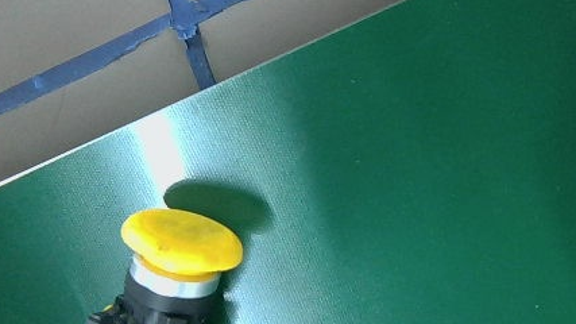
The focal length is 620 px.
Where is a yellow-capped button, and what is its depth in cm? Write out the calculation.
Position in the image: (180, 245)
Endpoints: (121, 228), (241, 261)
Apparent size = √((241 − 121)² + (261 − 228)²) = 124 px
Real size ≈ 4.1 cm
Depth = focal length × real size ÷ apparent size = 620 × 4.1 ÷ 124 = 20.5 cm
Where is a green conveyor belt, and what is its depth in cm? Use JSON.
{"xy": [443, 170], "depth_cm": 20.2}
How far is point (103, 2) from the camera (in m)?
0.285
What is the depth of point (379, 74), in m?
0.201
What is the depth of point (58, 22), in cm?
28.9
